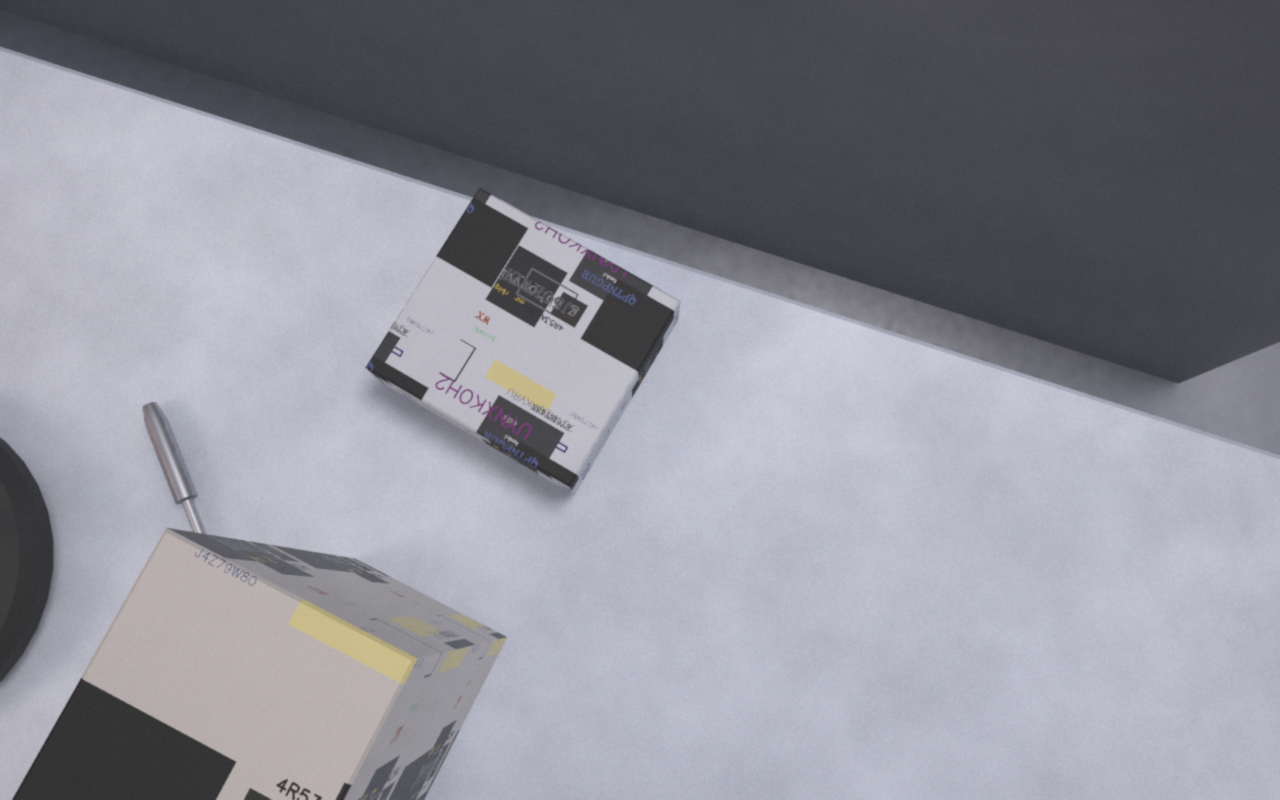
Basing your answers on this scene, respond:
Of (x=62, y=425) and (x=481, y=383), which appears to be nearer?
(x=481, y=383)

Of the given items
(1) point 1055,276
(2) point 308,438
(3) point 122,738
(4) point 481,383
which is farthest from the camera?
(1) point 1055,276

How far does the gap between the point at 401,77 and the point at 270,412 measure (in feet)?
2.343

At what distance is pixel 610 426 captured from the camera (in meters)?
0.405

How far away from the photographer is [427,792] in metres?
0.397

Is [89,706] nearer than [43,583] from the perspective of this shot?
Yes

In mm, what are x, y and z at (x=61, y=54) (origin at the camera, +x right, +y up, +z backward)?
(-607, 362, -1247)

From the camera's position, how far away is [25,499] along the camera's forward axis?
15.79 inches

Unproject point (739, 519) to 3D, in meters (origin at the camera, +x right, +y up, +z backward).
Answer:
(0.035, -0.042, -0.416)

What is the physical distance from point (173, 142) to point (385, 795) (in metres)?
0.264

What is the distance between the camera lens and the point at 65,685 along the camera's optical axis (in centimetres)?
40.6

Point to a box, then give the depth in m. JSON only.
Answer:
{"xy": [526, 340], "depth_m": 0.396}

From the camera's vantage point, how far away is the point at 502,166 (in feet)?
3.994

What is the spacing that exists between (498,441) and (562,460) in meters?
0.022

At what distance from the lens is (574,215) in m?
1.217

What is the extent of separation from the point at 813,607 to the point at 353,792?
0.203 metres

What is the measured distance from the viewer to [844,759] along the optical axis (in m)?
0.402

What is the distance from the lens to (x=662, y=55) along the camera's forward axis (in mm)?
857
